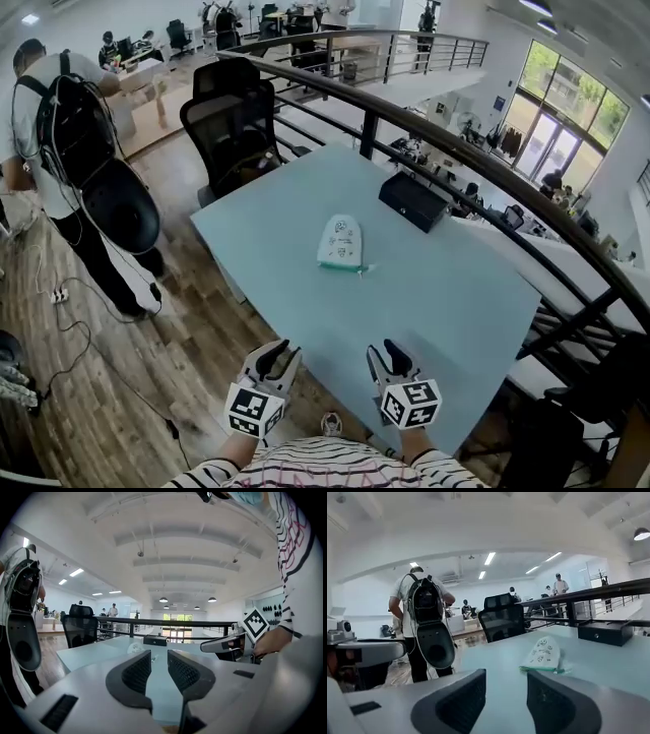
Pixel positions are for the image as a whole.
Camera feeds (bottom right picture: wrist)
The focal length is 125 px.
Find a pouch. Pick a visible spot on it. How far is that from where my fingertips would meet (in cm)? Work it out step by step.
Where the fingertips would meet: pixel (495, 666), depth ≈ 10.7 cm
Pouch: pixel (543, 653), depth ≈ 46.0 cm
Forward = object depth − fingertip depth = 46.0 − 10.7 = 35.3 cm
Right of the fingertips ≈ 16.2 cm
Down from the fingertips ≈ 12.6 cm
Distance = √(forward² + right² + down²) = √(35.3² + 16.2² + 12.6²) = 40.8 cm
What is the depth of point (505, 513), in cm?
248.2
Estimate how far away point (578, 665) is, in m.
0.38
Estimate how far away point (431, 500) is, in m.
1.94
